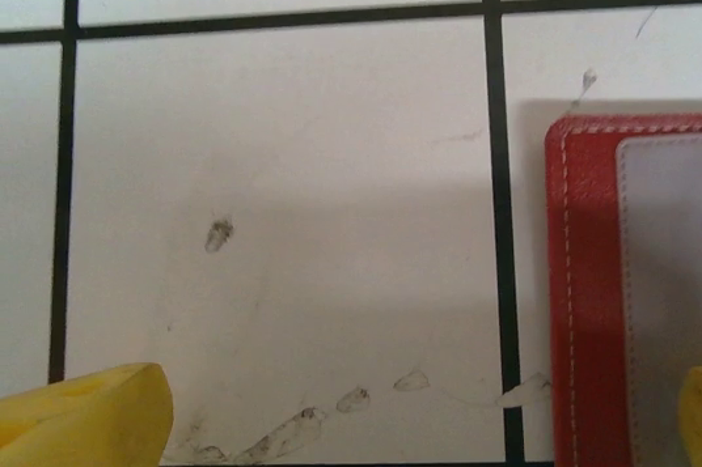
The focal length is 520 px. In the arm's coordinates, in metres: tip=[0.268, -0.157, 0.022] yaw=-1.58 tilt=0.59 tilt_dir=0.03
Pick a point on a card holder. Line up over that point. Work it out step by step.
Card holder: at (590, 319)
Spot straight below the gripper: (425, 374)
Gap right in the picture: about 0.033 m
Gap up in the picture: about 0.012 m
Picture right, in the arm's axes = (cos(yaw), sin(yaw)) = (cos(-1.58), sin(-1.58)) = (-0.009, -1.000)
Picture up, in the arm's axes = (-sin(yaw), cos(yaw)) = (1.000, -0.009)
Move = gap right * picture right + gap up * picture up = 0.033 * (-0.009, -1.000) + 0.012 * (1.000, -0.009) = (0.012, -0.033) m
Goal = tip + move = (0.268, -0.157) + (0.012, -0.033) = (0.280, -0.190) m
Distance to move = sqrt(0.012^2 + (-0.033)^2) = 0.035 m
Lined up already (within 0.02 m)? 0.035 >= 0.02, so no
